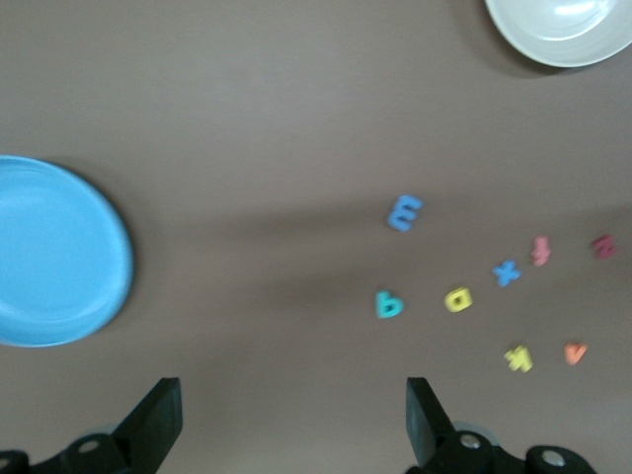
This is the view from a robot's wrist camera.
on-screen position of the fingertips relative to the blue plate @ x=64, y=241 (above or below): below
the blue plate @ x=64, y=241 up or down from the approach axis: up
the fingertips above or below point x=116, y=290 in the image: below
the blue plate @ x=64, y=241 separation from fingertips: 35 cm
